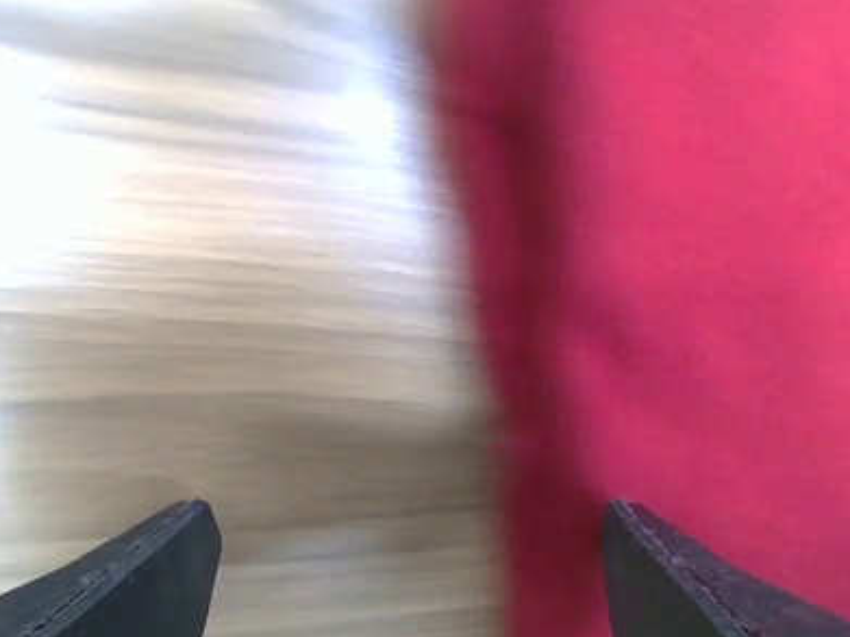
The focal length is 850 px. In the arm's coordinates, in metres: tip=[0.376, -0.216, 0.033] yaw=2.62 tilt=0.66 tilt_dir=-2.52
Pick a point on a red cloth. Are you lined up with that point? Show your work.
Red cloth: pixel (790, 146)
Spot straight below the gripper: (380, 480)
Gap right in the picture ≈ 0.074 m
Gap up in the picture ≈ 0.062 m
Picture right, in the arm's axes = (cos(yaw), sin(yaw)) = (cos(2.62), sin(2.62)) = (-0.867, 0.498)
Picture up, in the arm's axes = (-sin(yaw), cos(yaw)) = (-0.498, -0.867)
Move = gap right × picture right + gap up × picture up = 0.074 × (-0.867, 0.498) + 0.062 × (-0.498, -0.867) = (-0.095, -0.017) m
Target = tip + move = (0.376, -0.216) + (-0.095, -0.017) = (0.281, -0.233) m
Distance to move = √((-0.095)² + (-0.017)²) = 0.097 m
Lined up (within 0.02 m)? 0.097 ≥ 0.02, so no
